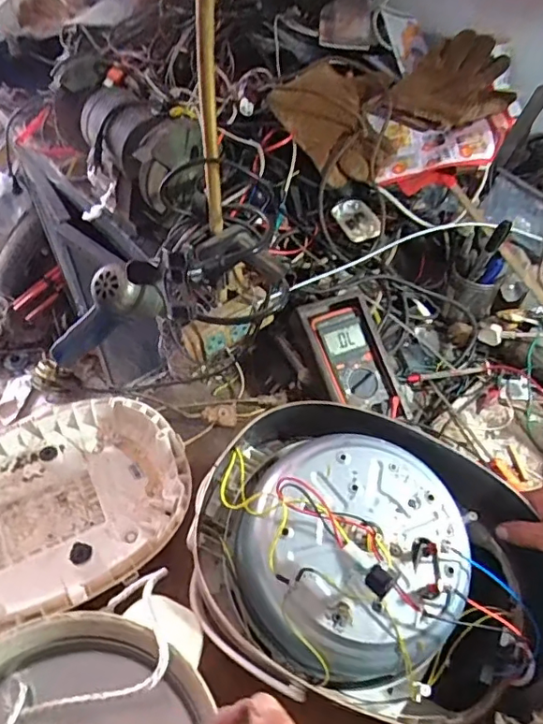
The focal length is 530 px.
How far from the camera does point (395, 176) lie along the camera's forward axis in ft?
2.820

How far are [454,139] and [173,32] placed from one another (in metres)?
0.617

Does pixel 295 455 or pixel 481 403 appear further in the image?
pixel 481 403

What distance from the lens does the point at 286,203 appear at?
86.7cm

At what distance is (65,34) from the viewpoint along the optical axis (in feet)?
4.191

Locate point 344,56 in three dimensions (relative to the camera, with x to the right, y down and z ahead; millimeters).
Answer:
(129, -537, 937)

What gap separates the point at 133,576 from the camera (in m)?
0.581

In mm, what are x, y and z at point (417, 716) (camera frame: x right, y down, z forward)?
(142, 347, 521)

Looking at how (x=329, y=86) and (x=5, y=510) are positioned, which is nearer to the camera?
(x=5, y=510)

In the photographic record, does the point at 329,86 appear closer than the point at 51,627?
No

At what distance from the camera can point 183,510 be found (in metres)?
0.631

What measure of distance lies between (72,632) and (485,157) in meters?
0.837

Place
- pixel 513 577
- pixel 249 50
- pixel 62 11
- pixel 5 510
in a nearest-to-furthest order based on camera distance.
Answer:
pixel 513 577 < pixel 5 510 < pixel 249 50 < pixel 62 11

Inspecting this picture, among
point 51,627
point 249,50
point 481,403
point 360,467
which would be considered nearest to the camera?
point 51,627

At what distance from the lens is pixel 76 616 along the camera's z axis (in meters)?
0.432

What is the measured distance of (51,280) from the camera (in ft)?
5.723

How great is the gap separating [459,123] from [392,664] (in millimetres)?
808

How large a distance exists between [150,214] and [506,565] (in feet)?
2.476

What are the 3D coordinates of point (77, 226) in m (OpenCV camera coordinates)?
(-0.421, -0.293, 1.156)

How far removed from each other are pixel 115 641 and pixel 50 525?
0.262 meters

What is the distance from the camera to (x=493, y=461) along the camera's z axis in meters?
0.720

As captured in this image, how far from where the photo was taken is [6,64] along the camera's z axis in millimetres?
1293

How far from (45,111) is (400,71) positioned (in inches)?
31.22
